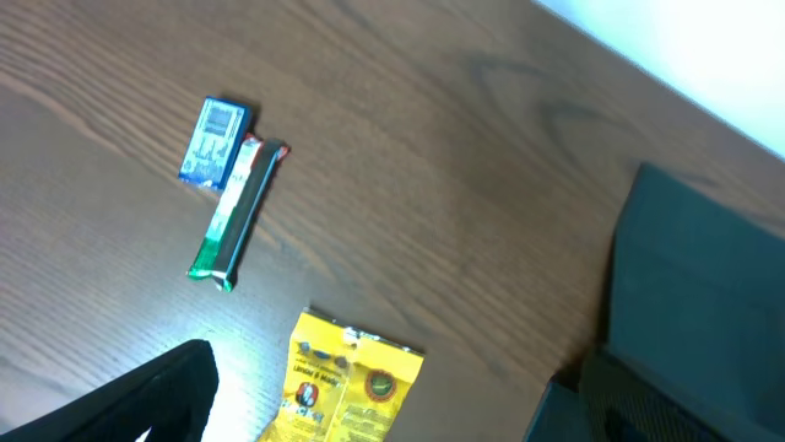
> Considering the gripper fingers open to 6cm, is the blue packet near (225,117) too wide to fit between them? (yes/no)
no
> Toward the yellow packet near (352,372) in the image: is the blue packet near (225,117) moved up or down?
down
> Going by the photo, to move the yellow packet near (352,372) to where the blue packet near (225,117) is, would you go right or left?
left
